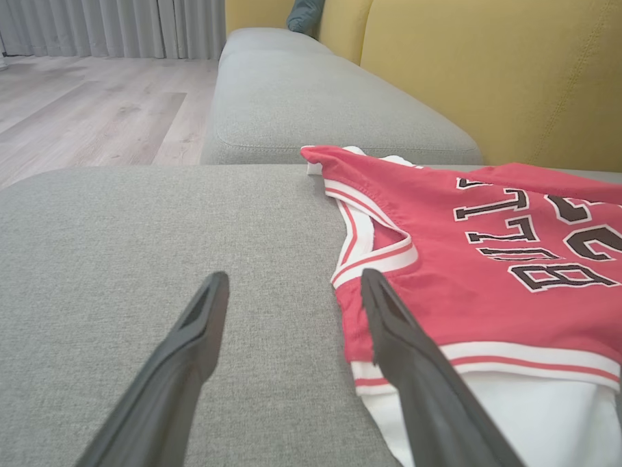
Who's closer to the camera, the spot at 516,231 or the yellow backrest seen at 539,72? spot at 516,231
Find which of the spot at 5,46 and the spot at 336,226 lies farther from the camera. spot at 5,46
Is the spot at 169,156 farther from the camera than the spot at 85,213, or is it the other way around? spot at 169,156
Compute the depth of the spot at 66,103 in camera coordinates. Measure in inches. 71.9
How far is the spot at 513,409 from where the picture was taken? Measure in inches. 6.6
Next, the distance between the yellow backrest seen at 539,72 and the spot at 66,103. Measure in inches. 87.2
